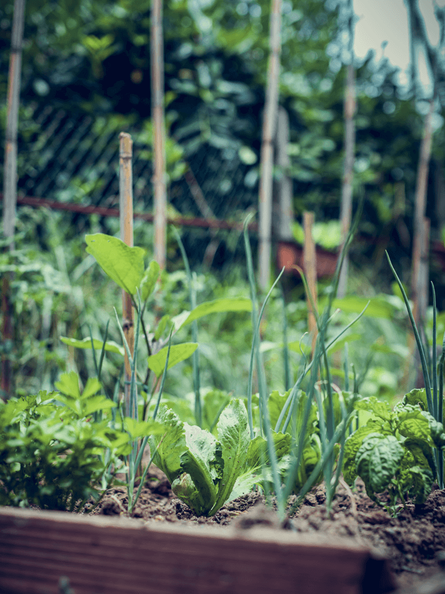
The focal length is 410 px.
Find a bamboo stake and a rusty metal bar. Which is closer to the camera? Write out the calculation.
Bamboo stake: at (127, 238), depth: about 70.4 cm
Rusty metal bar: at (135, 215), depth: about 182.0 cm
Comparison: 70.4 < 182.0
Closer: bamboo stake
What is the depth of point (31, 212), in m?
1.679
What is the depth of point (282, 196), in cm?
210.5
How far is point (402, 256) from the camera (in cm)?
253.0
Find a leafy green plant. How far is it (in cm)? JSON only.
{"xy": [203, 457], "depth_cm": 57.2}
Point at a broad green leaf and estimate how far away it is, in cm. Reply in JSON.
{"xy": [232, 447], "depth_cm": 58.9}
